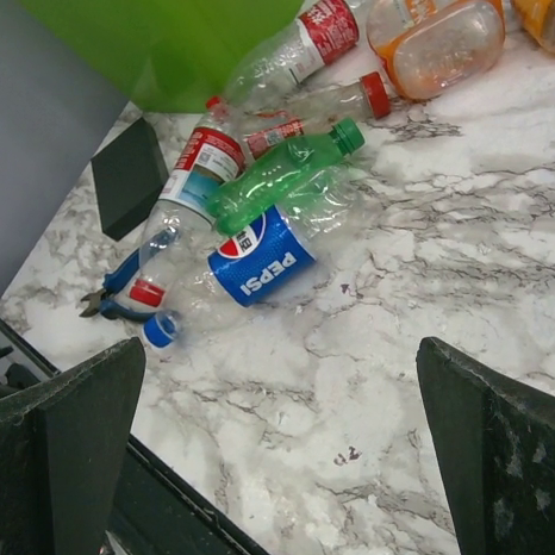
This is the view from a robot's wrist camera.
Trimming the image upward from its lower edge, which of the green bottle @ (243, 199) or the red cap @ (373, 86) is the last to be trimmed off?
The red cap

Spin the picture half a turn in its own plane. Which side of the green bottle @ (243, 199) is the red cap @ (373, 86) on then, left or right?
Left

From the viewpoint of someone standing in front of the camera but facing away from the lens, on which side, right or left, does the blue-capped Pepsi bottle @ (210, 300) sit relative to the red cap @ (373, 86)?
Left

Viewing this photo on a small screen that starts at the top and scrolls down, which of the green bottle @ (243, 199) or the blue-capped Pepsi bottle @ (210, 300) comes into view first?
The green bottle

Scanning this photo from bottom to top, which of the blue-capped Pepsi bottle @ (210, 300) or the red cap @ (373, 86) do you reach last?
The red cap

